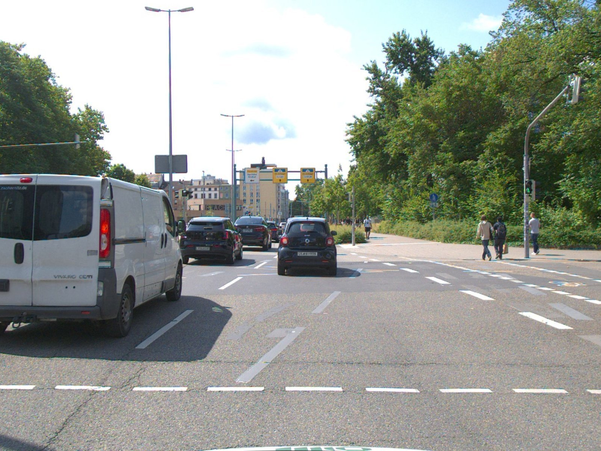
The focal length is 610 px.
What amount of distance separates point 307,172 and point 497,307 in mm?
61041

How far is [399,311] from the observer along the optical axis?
10222 millimetres

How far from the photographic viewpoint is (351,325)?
8772 mm

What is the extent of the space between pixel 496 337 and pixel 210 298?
535 centimetres

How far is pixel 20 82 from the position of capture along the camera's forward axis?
53061mm

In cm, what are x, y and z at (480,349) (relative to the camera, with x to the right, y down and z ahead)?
(217, 143, 736)

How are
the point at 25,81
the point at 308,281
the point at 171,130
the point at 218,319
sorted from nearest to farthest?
the point at 218,319, the point at 308,281, the point at 171,130, the point at 25,81

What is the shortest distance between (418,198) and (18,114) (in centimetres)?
3489

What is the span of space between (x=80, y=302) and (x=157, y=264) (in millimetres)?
2639

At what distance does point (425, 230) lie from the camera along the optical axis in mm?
41728

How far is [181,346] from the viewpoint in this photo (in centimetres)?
712

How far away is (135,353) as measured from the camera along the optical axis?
6.76m

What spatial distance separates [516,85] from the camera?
39211 millimetres

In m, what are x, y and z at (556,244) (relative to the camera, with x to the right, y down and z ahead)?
(12.72, 0.87, 30.33)

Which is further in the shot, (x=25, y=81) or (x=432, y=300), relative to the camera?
(x=25, y=81)

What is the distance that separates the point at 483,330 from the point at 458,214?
30054 mm

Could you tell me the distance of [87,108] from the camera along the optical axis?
64266mm

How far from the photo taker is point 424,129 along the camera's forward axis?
43696 millimetres

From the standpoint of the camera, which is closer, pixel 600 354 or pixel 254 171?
pixel 600 354

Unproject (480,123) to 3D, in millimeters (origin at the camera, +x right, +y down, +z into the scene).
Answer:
(12986, -7031, 43891)

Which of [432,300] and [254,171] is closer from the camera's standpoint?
[432,300]

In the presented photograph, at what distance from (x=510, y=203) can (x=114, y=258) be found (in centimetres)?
2991

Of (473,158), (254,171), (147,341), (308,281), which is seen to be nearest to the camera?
(147,341)
